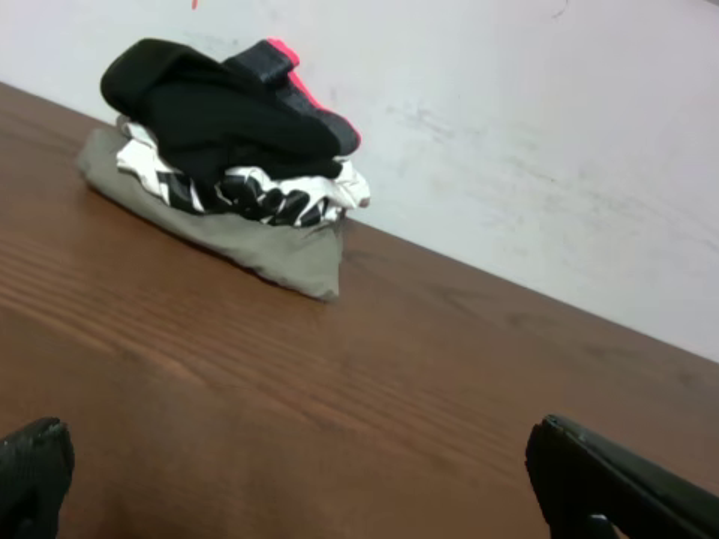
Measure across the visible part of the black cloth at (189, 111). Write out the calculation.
True size ≈ 19.0 cm
Opposite edges: (114, 62), (289, 177)
Size in pixels = sqrt((289 - 114)^2 + (177 - 62)^2) = 209 px
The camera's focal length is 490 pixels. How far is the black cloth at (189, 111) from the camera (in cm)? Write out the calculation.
Depth = focal length * true size / size in pixels = 490 * 19.0 / 209 = 44.5 cm
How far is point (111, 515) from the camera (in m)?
0.231
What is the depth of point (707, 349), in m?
0.674
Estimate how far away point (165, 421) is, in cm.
28.5
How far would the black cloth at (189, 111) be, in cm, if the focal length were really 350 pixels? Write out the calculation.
Depth = focal length * true size / size in pixels = 350 * 19.0 / 209 = 31.8 cm
